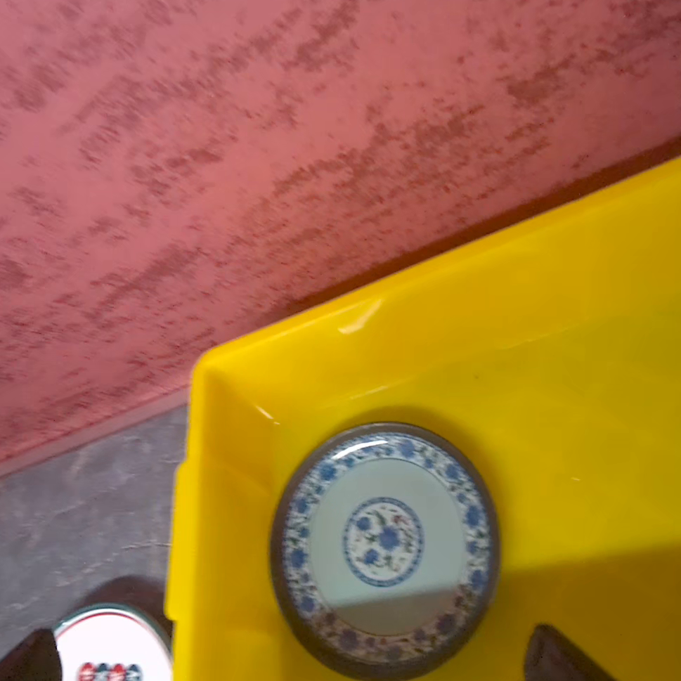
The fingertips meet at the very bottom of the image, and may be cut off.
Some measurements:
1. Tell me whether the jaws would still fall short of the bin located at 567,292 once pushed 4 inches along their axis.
yes
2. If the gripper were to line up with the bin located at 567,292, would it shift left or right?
My answer: right.
